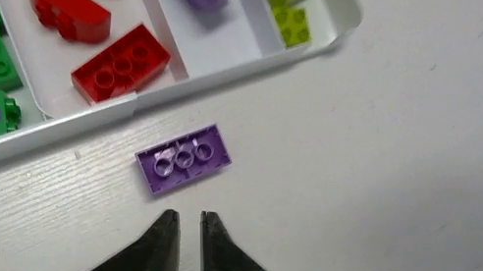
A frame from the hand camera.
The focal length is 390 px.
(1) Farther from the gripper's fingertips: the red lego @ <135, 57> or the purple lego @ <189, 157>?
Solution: red lego
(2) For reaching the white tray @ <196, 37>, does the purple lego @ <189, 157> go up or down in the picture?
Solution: up
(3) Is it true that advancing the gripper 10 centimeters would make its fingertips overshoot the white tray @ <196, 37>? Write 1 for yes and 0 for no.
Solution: 0
